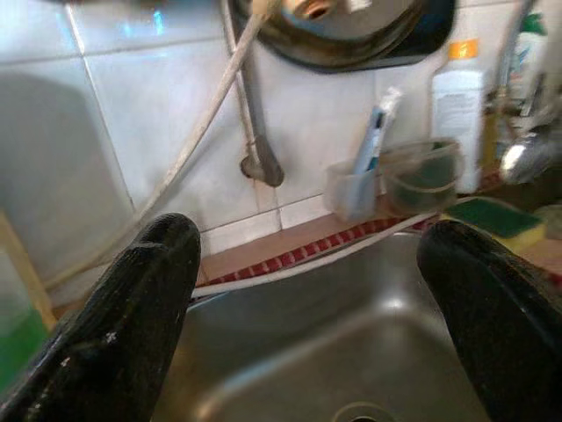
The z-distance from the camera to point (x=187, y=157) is 41 cm.
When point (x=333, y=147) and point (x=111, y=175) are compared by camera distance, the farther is point (x=333, y=147).
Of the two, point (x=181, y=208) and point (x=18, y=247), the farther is point (x=181, y=208).
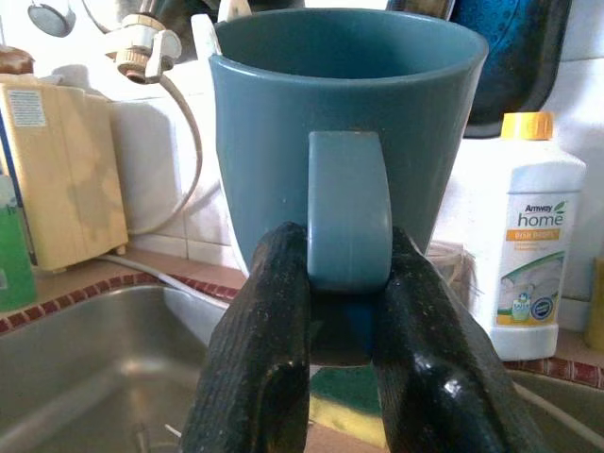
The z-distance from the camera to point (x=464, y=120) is 11 cm.
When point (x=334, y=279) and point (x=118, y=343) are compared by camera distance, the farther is point (x=118, y=343).
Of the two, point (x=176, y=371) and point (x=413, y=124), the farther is point (x=176, y=371).
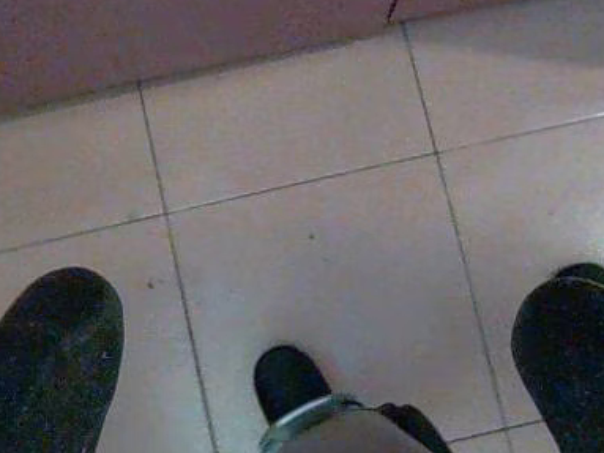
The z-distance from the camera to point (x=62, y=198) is 65 cm.
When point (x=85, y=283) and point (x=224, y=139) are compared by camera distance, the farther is point (x=224, y=139).
